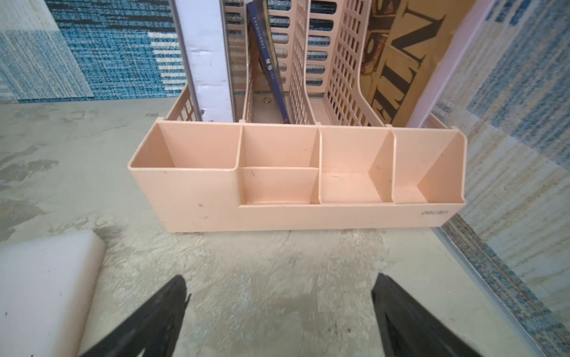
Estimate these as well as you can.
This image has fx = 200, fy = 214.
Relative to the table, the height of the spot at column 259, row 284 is 0.0 centimetres.
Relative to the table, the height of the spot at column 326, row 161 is 4.9 centimetres.
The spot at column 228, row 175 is 8.6 centimetres above the table.
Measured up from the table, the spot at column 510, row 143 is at 9.4 centimetres.
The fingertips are 10.3 centimetres off the table.
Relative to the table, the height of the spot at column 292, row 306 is 0.0 centimetres.
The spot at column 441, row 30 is 17.7 centimetres above the table.
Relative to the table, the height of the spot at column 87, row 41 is 8.6 centimetres.
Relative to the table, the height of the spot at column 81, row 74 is 3.1 centimetres.
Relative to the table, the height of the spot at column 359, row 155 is 6.0 centimetres.
